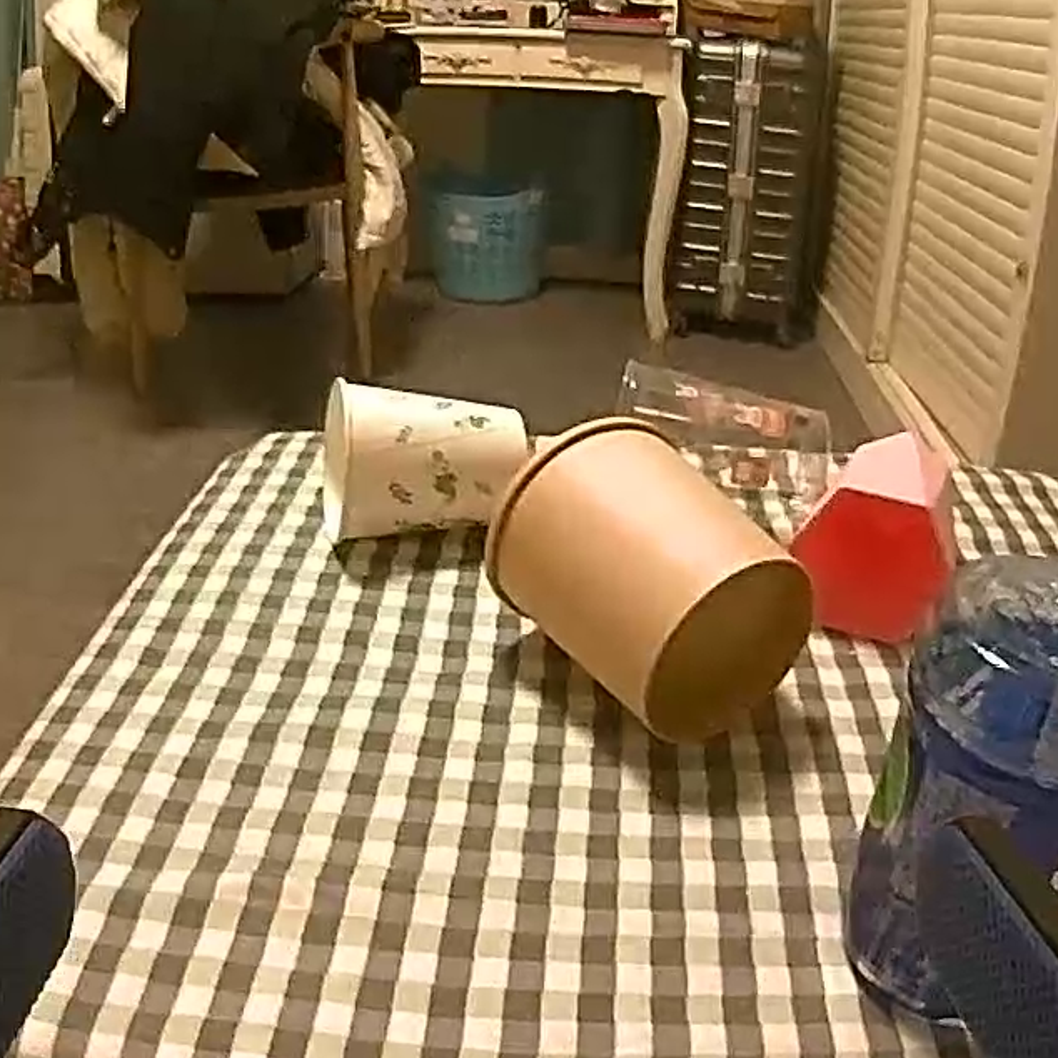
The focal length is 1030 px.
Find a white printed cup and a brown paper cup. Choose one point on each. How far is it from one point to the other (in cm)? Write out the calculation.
White printed cup: pixel (423, 458), depth ≈ 41.5 cm
Brown paper cup: pixel (648, 574), depth ≈ 30.6 cm
Offset in the image plane ≈ 8.6 cm
Depth offset = 41.5 − 30.6 = 10.9 cm
Total distance = √(offset in the image plane² + depth offset²) = √(8.6² + 10.9²) = 13.9 cm
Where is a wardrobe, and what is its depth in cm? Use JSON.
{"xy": [967, 54], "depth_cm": 140.0}
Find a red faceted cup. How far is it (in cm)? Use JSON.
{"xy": [875, 533], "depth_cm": 36.8}
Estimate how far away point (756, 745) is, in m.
0.33
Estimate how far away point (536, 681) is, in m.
0.36
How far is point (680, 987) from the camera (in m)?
0.24
